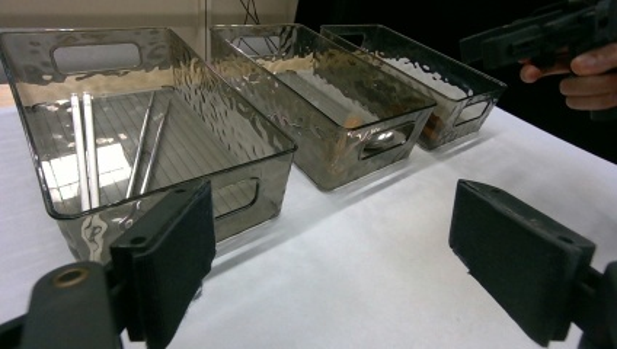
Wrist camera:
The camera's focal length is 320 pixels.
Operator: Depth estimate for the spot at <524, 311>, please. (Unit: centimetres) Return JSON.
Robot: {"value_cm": 7.2}
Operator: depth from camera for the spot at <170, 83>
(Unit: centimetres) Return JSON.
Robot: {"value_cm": 40.8}
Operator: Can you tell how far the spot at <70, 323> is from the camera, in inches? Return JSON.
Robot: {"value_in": 1.8}
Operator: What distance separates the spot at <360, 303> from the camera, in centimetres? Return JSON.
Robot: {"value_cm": 23.4}
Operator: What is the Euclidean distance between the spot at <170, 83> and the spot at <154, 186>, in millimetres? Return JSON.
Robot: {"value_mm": 188}
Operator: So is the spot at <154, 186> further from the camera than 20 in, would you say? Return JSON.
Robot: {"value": false}
